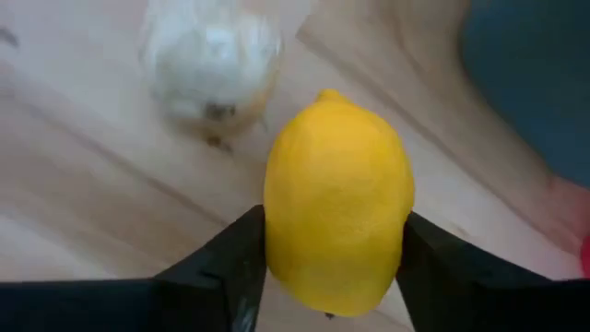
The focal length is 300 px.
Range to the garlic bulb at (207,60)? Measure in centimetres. 8.0 cm
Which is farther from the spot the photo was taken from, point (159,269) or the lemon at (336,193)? point (159,269)
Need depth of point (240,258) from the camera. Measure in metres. 0.072 m
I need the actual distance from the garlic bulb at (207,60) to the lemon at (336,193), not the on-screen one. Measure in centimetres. 5.0 cm
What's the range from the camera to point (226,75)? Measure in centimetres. 8.2 cm
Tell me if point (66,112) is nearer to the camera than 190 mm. yes
